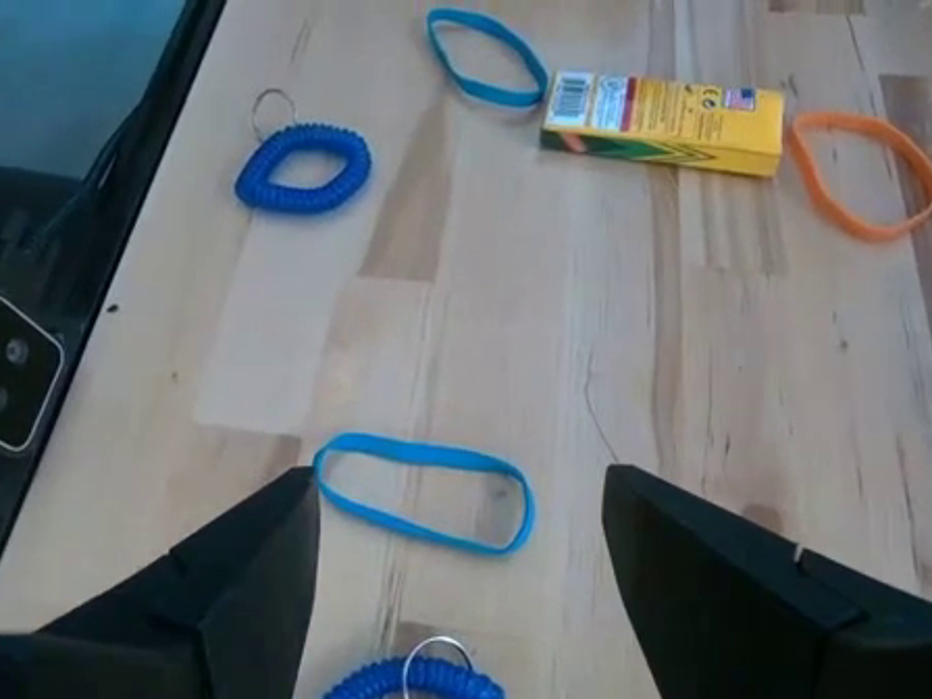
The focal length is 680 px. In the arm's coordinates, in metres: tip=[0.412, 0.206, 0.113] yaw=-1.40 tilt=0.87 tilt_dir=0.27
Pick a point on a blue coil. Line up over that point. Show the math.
Blue coil: pixel (302, 200)
Going straight down, the gripper lands at: (492, 615)
Gap right in the image ≈ -0.068 m
Gap up in the image ≈ 0.162 m
Image right, in the arm's axes = (cos(yaw), sin(yaw)) = (cos(-1.40), sin(-1.40)) = (0.170, -0.985)
Image up, in the arm's axes = (-sin(yaw), cos(yaw)) = (0.985, 0.170)
Move = gap right · image right + gap up · image up = -0.068 · (0.170, -0.985) + 0.162 · (0.985, 0.170) = (0.148, 0.095) m
New position = tip + move = (0.412, 0.206) + (0.148, 0.095) = (0.560, 0.301) m
Distance to move = √(0.148² + 0.095²) = 0.176 m
Lined up already (within 0.02 m)? 0.176 ≥ 0.02, so no
